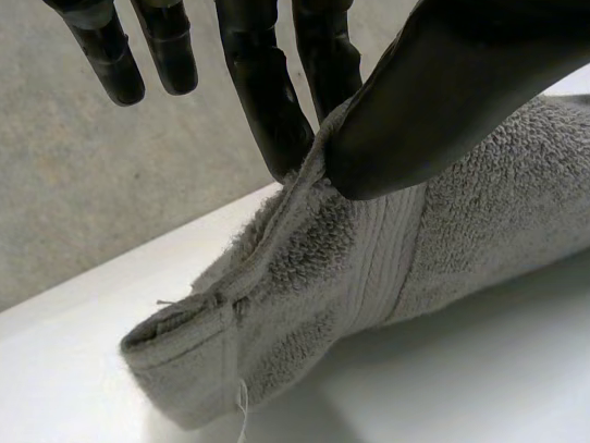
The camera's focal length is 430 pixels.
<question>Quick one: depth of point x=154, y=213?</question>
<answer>671 millimeters</answer>
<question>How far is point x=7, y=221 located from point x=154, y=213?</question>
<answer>193 millimeters</answer>
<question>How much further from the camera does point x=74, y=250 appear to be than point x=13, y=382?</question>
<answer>200 millimeters</answer>
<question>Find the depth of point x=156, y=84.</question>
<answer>634 millimeters</answer>
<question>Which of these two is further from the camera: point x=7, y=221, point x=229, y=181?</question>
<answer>point x=229, y=181</answer>
